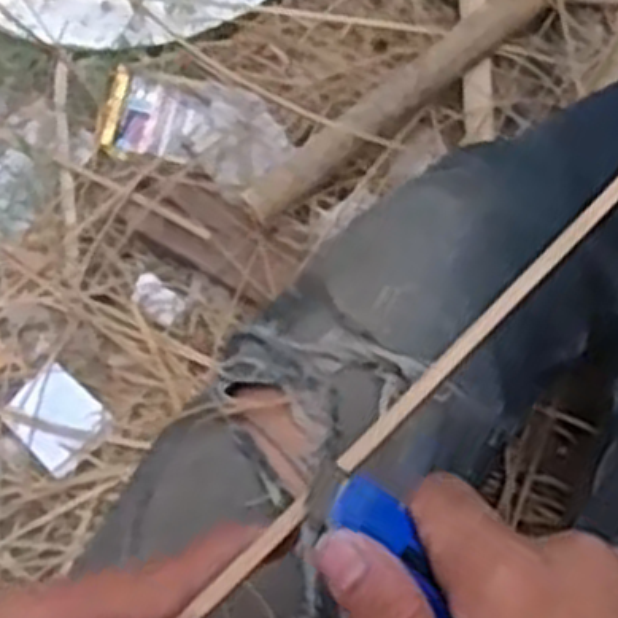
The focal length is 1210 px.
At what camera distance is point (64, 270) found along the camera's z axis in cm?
88.3

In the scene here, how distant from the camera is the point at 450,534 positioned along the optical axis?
1.156ft

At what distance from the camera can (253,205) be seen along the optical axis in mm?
850

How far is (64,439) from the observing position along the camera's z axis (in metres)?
0.84

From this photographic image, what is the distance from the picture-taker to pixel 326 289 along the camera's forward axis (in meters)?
0.56

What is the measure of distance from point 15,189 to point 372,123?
10.87 inches

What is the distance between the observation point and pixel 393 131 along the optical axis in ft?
2.87

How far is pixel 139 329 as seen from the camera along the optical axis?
34.15 inches

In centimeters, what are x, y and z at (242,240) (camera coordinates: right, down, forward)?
(-4.7, -4.9, 85.7)

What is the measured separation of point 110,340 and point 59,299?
50mm

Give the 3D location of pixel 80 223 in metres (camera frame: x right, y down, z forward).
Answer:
(-0.169, -0.064, 0.889)

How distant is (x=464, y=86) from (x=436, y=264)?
37.8cm

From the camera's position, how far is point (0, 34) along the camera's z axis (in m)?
0.95

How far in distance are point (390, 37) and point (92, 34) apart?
0.791 feet

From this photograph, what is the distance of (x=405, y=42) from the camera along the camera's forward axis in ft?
2.97

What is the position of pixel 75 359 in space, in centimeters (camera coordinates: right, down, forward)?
(-16.5, 3.5, 86.2)
